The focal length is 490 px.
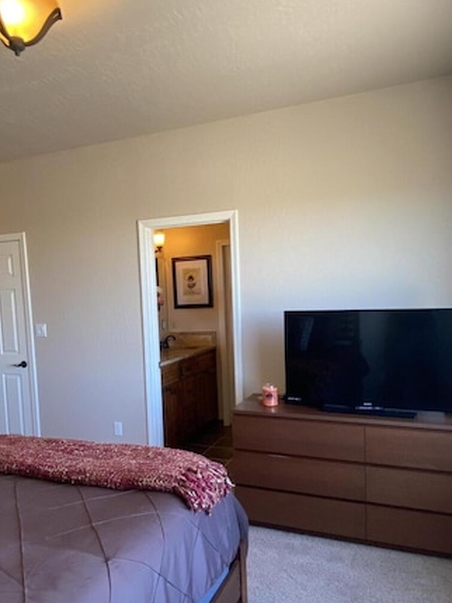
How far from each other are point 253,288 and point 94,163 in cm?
177

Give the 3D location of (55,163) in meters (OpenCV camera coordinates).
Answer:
(-1.50, -1.19, 4.28)

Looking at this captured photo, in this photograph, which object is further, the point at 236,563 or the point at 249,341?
the point at 249,341

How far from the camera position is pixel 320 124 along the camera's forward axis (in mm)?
3464

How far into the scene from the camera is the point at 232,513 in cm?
195

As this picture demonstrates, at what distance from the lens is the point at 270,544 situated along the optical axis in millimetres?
2819

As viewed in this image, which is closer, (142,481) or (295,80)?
(142,481)

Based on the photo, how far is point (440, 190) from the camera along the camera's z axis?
125 inches

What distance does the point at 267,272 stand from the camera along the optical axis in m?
3.59

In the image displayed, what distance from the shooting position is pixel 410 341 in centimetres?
287

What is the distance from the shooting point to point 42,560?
1.27 m

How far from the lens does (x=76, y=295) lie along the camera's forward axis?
4244 millimetres

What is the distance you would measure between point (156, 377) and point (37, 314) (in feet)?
4.30

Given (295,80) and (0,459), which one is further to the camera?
(295,80)

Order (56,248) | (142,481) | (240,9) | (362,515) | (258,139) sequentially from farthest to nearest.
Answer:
(56,248) → (258,139) → (362,515) → (240,9) → (142,481)

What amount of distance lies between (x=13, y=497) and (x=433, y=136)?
3.09 m

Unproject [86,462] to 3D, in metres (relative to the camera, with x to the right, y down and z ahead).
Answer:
(-0.57, 0.66, 1.92)

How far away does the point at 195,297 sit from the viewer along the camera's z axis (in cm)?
574

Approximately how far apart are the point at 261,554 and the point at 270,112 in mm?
2929

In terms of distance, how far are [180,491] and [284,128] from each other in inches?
107

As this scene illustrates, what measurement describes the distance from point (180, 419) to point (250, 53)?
3147 mm

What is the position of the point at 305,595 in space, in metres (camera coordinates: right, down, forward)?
(0.38, 1.45, 2.32)

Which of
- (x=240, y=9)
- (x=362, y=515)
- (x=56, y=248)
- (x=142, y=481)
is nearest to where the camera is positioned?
(x=142, y=481)
